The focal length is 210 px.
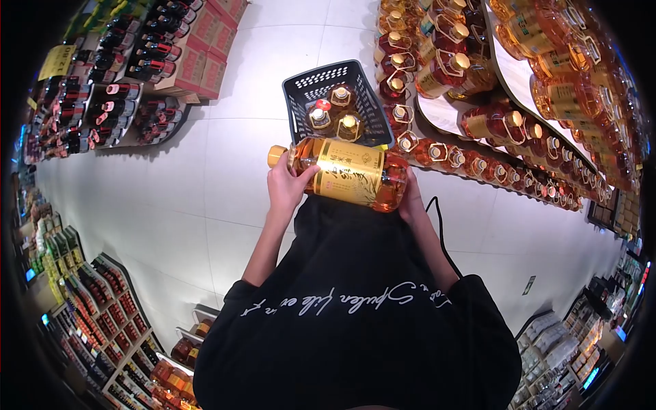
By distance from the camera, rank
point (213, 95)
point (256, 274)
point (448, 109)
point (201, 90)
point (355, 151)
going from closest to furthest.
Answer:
point (256, 274), point (355, 151), point (448, 109), point (201, 90), point (213, 95)

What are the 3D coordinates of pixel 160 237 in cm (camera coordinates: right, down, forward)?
(-170.9, 28.9, 155.8)

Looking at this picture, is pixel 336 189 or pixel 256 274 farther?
pixel 336 189

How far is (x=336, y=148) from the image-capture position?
45.7 centimetres

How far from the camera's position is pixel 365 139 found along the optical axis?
1273 mm

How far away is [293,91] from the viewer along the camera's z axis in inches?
36.55

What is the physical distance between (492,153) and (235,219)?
7.458 ft

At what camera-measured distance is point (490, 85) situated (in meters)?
0.58

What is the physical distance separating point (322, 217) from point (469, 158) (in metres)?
1.17

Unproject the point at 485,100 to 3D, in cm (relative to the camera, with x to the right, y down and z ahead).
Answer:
(77.8, -55.0, 77.0)

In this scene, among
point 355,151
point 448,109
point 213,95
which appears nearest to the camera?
point 355,151

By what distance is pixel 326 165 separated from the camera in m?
0.45

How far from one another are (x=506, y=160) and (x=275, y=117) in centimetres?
190.3

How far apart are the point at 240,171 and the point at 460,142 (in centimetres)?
173.7

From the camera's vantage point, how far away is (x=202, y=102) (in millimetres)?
1291

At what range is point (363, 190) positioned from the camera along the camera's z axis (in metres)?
0.46

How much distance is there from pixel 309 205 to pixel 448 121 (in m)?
0.77

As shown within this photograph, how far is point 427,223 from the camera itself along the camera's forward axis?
469 millimetres

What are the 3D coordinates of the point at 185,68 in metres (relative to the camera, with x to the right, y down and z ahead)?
(-0.921, -0.868, 0.851)

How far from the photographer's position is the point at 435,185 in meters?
1.40

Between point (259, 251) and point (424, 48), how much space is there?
0.96 m

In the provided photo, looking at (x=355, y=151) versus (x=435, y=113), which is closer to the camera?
(x=355, y=151)

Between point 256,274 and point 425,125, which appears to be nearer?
point 256,274
